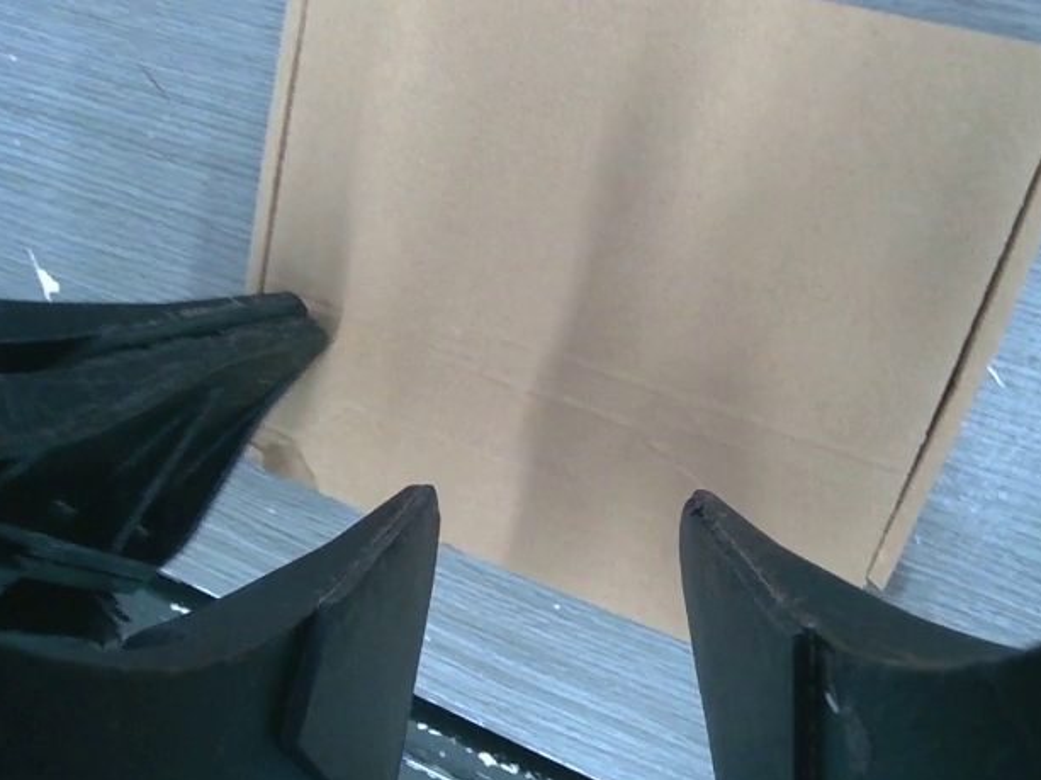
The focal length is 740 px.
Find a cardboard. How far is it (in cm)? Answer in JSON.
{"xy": [649, 225], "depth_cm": 18.6}
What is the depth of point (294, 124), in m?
0.210
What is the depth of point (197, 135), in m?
0.256
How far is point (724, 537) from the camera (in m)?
0.114
